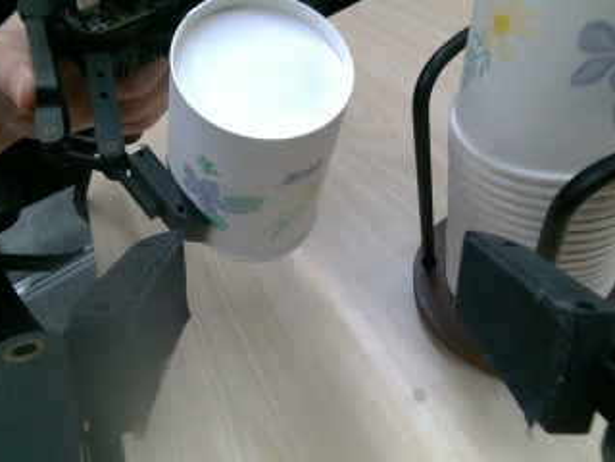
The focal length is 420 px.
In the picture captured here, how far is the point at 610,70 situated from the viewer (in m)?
0.109

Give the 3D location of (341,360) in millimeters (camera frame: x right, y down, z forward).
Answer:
(18, 70, 225)

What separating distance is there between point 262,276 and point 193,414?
9.2 cm

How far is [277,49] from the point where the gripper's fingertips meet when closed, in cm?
6.3

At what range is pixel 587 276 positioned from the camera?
0.544ft

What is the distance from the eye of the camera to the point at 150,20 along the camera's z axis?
0.176 metres

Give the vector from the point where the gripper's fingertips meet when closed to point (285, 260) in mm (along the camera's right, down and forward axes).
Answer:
(-18, 13, 165)

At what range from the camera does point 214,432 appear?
0.708 feet

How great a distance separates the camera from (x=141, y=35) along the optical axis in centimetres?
17.9

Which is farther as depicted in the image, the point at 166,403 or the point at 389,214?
the point at 389,214

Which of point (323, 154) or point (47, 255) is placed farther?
point (47, 255)

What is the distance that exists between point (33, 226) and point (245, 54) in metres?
1.654

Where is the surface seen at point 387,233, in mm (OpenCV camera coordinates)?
(51, 2, 272)

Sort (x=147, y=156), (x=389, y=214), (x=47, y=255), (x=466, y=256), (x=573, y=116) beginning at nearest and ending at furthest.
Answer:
(x=466, y=256), (x=573, y=116), (x=147, y=156), (x=389, y=214), (x=47, y=255)

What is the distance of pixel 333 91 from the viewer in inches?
4.84

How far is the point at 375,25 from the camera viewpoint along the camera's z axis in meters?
0.452

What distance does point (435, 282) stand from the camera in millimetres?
229

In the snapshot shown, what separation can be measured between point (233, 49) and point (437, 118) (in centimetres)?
24.8

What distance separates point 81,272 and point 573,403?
4.505 feet

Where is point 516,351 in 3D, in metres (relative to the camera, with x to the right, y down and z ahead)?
(0.039, 0.023, 0.081)

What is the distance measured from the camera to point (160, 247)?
89 mm

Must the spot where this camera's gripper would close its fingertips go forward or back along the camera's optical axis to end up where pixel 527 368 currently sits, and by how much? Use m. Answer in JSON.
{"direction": "back", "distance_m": 0.035}

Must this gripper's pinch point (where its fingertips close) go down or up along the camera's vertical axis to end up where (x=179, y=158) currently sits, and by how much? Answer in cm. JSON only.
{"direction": "up", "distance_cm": 3.1}

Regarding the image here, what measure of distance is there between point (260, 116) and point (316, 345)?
15.5 cm

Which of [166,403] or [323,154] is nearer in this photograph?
[323,154]

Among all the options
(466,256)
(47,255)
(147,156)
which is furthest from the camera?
(47,255)

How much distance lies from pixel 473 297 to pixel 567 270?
92 mm
